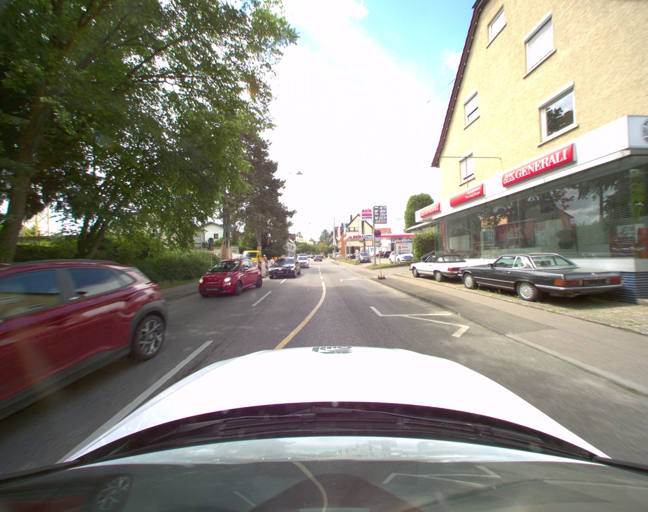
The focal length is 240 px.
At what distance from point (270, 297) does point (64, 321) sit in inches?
249

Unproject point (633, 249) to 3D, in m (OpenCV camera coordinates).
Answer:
(7.85, -0.13, 6.23)

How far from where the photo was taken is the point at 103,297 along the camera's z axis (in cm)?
304

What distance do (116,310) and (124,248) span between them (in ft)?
48.3

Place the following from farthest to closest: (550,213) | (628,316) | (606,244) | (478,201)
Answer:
(550,213), (478,201), (606,244), (628,316)

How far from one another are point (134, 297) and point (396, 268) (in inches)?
828

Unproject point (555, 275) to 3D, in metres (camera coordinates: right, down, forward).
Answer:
(5.66, 0.52, 6.04)

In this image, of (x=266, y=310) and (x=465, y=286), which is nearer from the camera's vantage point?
(x=266, y=310)

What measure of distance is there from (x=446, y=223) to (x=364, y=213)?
1108 cm

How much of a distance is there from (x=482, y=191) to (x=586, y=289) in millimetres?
4914

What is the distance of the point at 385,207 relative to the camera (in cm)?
2567

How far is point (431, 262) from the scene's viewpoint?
40.5 feet

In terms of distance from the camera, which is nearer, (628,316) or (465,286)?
(628,316)

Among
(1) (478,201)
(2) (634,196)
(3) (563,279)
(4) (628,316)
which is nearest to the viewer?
(4) (628,316)

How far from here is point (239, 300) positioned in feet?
27.7

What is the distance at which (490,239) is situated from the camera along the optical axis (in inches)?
438

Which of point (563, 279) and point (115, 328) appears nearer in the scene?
point (115, 328)

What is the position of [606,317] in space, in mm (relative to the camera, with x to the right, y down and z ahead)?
(5574, 1242, 4859)

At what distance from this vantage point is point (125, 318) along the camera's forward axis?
332cm

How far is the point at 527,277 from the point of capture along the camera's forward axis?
6.68m

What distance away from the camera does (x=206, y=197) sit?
13.1 meters

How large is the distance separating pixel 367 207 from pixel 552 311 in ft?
68.4

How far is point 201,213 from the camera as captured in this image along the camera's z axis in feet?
51.1
